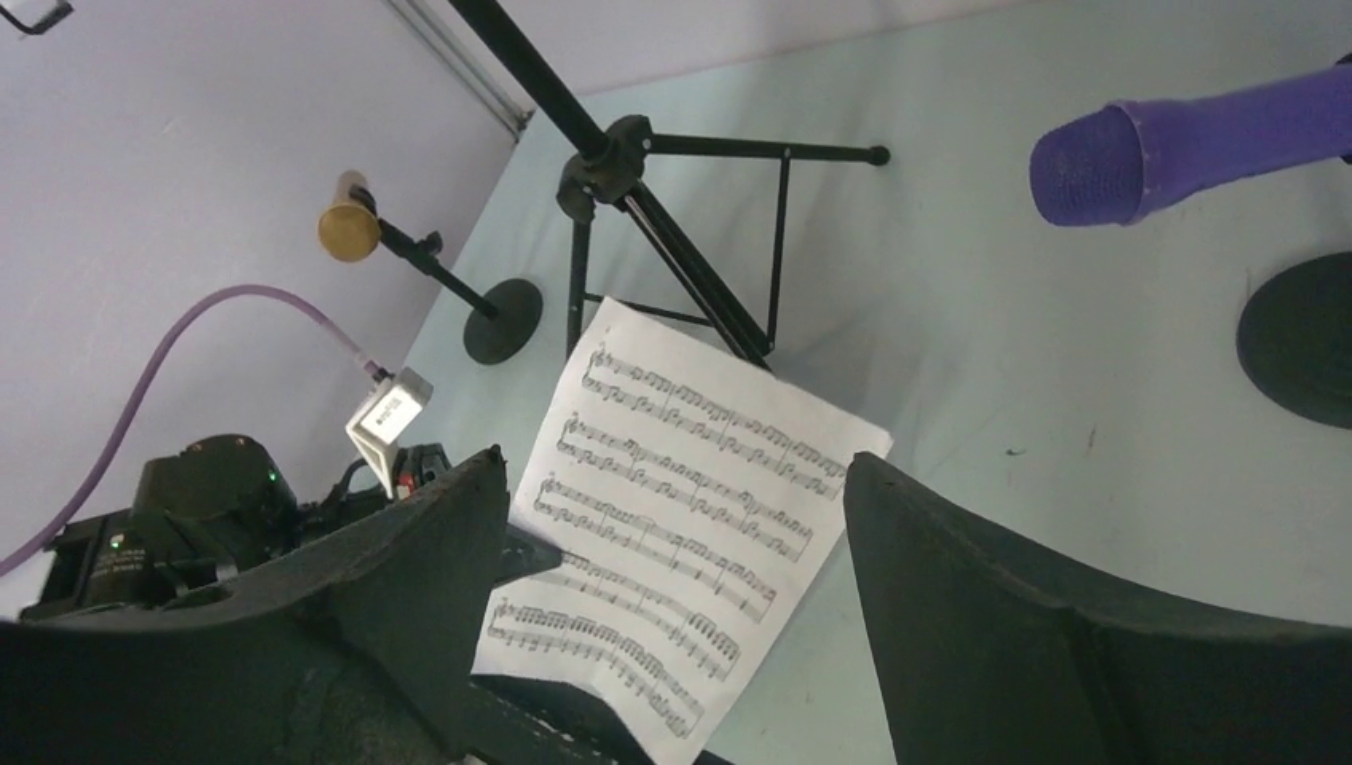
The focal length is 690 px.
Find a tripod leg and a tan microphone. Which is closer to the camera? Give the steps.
Tripod leg: pixel (664, 144), depth ~ 45.2 cm
Tan microphone: pixel (349, 223), depth ~ 56.6 cm
Compare the depths: 45.2 < 56.6
Answer: tripod leg
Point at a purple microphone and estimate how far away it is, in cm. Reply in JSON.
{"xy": [1147, 152], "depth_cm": 25.5}
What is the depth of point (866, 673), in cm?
44.8
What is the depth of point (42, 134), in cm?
65.6
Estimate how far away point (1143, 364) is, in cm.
44.7
